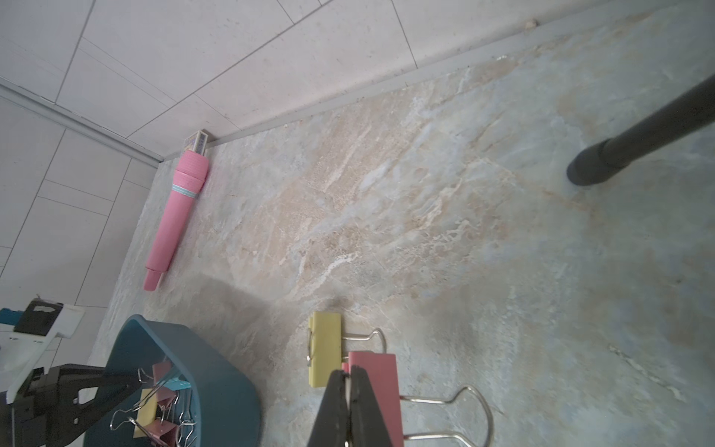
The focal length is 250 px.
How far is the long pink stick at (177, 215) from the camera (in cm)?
40.9
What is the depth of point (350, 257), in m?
0.227
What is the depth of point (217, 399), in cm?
20.4
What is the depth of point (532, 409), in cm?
13.3
